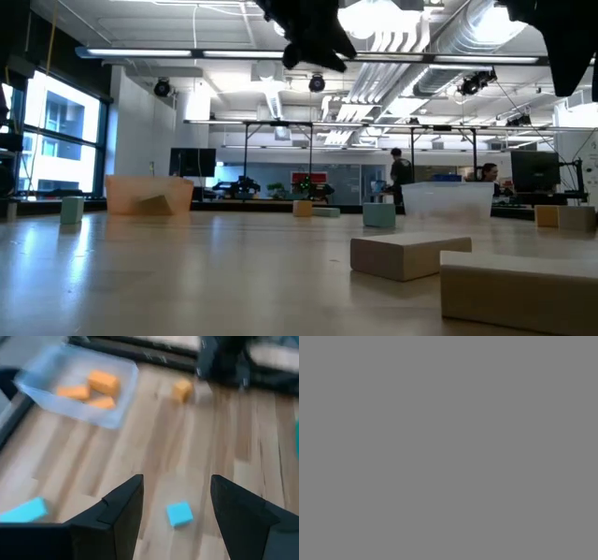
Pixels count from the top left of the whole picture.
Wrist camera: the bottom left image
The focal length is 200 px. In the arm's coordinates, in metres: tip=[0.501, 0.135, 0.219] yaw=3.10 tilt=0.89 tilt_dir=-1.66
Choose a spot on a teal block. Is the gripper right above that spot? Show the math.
Teal block: at (179, 514)
Going straight down, the gripper lands at: (160, 539)
Error right in the image ≈ 0.027 m
Error up in the image ≈ 0.031 m
Image right, in the arm's axes = (cos(yaw), sin(yaw)) = (cos(3.10), sin(3.10)) = (-0.999, 0.042)
Image up, in the arm's axes = (-sin(yaw), cos(yaw)) = (-0.042, -0.999)
Move = error right * image right + error up * image up = 0.027 * (-0.999, 0.042) + 0.031 * (-0.042, -0.999) = (-0.028, -0.030) m
New position = tip + move = (0.501, 0.135) + (-0.028, -0.030) = (0.473, 0.105) m
Length of the move = sqrt((-0.028)^2 + (-0.030)^2) = 0.041 m
Lined up (within 0.02 m)? 0.041 >= 0.02, so no
